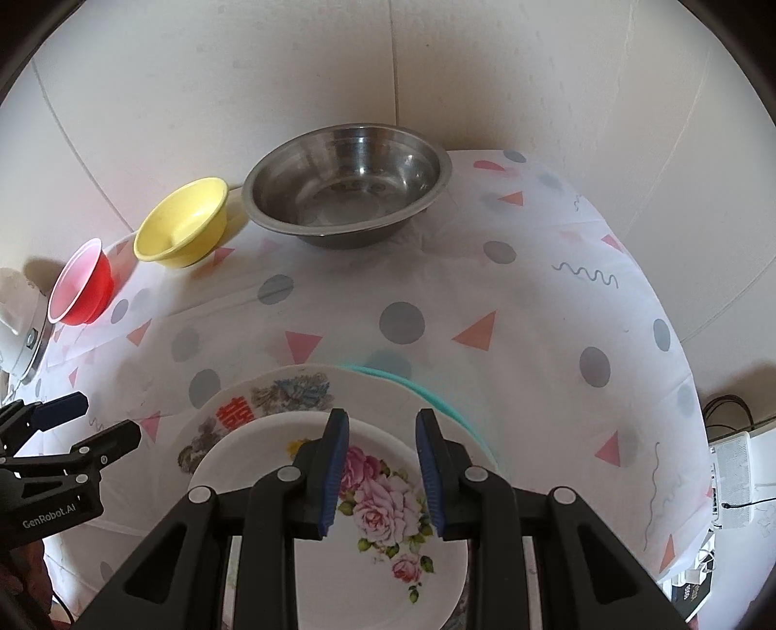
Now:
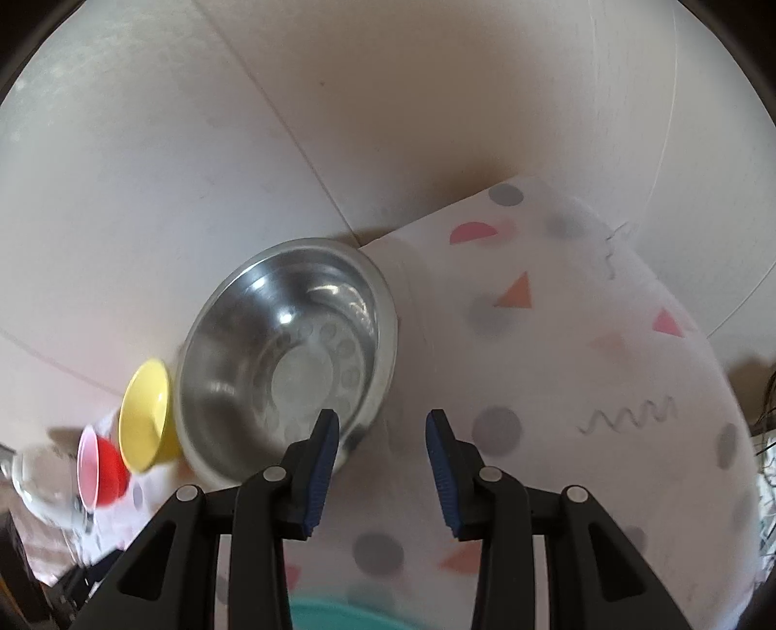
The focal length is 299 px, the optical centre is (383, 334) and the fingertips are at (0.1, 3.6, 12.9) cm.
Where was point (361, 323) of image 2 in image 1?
[407, 188]
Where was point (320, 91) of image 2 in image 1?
[424, 49]
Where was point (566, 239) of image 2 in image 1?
[549, 187]
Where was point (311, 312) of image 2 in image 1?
[371, 172]
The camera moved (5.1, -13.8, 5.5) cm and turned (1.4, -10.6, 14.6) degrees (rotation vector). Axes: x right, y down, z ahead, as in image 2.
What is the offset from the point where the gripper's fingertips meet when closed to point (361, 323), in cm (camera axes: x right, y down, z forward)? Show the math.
Same point in image 1: (407, 188)
Lens distortion: too large to triangulate
Depth by eye ≈ 19.4 cm
Right of the camera = (x - centre x) × depth / focal length = (361 - 383) × 19.4 / 299 = -1.4 cm
Down from the camera = (y - centre y) × depth / focal length = (323 - 334) × 19.4 / 299 = -0.7 cm
Offset = (right, down, depth) - fingertips = (-1.4, -0.7, 19.4) - (0.1, 3.6, 12.9) = (-1.5, -4.3, 6.5) cm
Between the fingers? no
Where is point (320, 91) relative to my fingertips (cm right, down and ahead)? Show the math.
Same point in image 1: (424, 49)
Lens distortion: significant, but it mostly cancels in the depth
With the camera's turn undone = (424, 49) rotated by (-1.4, 10.6, -14.6) degrees = (406, 49)
Parallax in x = 406 - 320 = 86 px
Pixels from centre = 406 - 383 = 23 px
Depth = (focal length × move right - pixels from centre × move ahead) / parallax = (299 × 5.1 - 23 × 5.5) / 86 = (1524.9 - 126.5) / 86 = 1398.4 / 86 = 16.3 cm
Right of the camera ≈ -4.6 cm
Down from the camera ≈ -18.1 cm
Offset = (right, down, depth) - fingertips = (-4.6, -18.1, 16.3) - (0.1, 3.6, 12.9) = (-4.7, -21.7, 3.4) cm
Between the fingers? no
